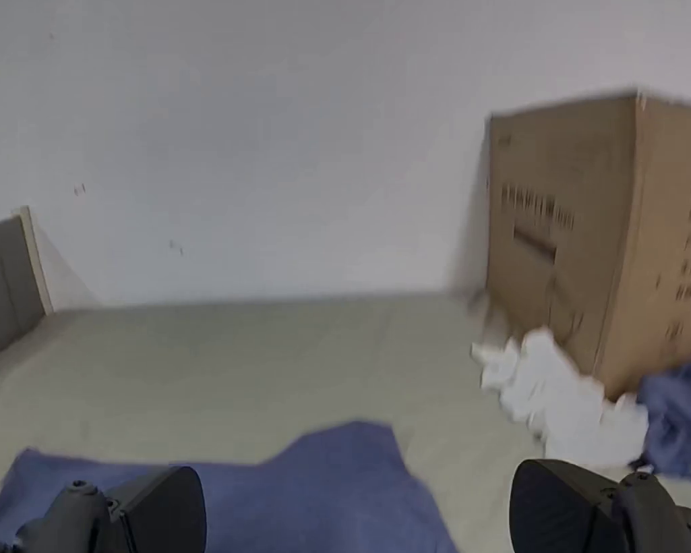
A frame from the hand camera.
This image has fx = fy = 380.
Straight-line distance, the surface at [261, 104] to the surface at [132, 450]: 87cm.
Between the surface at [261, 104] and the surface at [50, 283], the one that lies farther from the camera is the surface at [50, 283].
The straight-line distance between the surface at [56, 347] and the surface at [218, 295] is 51cm.
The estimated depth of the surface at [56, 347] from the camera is 84cm.
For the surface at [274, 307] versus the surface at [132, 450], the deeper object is the surface at [274, 307].
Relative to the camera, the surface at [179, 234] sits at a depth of 108cm.
